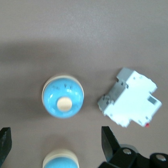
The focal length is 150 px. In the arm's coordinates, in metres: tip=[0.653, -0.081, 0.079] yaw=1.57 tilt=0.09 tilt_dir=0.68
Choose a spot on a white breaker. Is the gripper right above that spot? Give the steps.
White breaker: pixel (128, 102)
Where the gripper would land: (55, 111)
Gap right in the image ≈ 0.102 m
Gap up in the image ≈ 0.008 m
Image right, in the arm's axes = (cos(yaw), sin(yaw)) = (cos(1.57), sin(1.57)) = (0.001, 1.000)
Image up, in the arm's axes = (-sin(yaw), cos(yaw)) = (-1.000, 0.001)
Move = gap right × image right + gap up × image up = 0.102 × (0.001, 1.000) + 0.008 × (-1.000, 0.001) = (-0.008, 0.102) m
Target = tip + move = (0.653, -0.081) + (-0.008, 0.102) = (0.645, 0.021) m
Distance to move = √((-0.008)² + 0.102²) = 0.102 m
Lined up (within 0.02 m)? 0.102 ≥ 0.02, so no
